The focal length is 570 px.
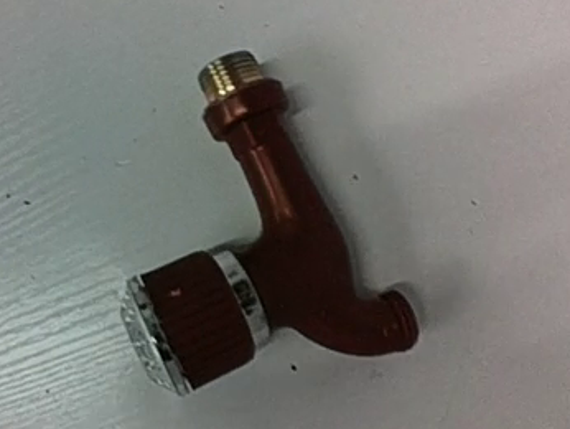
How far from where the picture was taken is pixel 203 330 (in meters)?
0.151

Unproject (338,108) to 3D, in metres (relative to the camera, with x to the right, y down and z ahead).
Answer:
(0.019, -0.037, 0.197)

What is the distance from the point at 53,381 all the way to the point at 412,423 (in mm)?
127

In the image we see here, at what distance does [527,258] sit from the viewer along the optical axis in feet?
0.653

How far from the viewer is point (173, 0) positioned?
0.195m

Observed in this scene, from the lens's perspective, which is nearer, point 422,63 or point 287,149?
point 287,149

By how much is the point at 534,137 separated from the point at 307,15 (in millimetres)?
97

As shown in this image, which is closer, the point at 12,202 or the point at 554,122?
the point at 12,202

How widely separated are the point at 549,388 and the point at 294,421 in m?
0.099

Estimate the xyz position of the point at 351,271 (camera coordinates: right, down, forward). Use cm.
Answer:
(2.2, 1.8, 18.1)

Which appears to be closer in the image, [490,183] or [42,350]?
[42,350]

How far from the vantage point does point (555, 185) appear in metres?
0.203

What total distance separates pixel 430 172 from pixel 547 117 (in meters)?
0.056

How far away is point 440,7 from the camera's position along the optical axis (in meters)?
0.205

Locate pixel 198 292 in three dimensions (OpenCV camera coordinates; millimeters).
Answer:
(-24, 21, 153)

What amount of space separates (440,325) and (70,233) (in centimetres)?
13.3

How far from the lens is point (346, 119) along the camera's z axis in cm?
19.7

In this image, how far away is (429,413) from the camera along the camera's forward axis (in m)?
0.191

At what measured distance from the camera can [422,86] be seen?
0.659 ft

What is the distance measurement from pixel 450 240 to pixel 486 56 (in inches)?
2.81

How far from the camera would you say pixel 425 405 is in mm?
191
